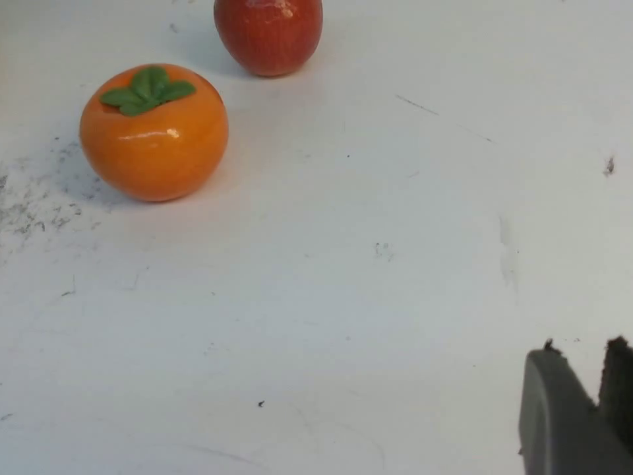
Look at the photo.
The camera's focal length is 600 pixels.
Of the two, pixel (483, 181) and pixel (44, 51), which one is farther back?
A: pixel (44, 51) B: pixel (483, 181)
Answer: A: pixel (44, 51)
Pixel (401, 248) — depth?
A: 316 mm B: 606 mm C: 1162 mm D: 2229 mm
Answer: A: 316 mm
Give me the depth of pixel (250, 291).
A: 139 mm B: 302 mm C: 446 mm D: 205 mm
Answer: B: 302 mm
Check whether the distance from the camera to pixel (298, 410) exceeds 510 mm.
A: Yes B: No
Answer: B: No
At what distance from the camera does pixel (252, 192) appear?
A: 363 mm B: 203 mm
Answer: A: 363 mm
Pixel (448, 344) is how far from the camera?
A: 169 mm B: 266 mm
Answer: B: 266 mm
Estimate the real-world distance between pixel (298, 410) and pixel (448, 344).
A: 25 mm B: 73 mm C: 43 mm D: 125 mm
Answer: B: 73 mm
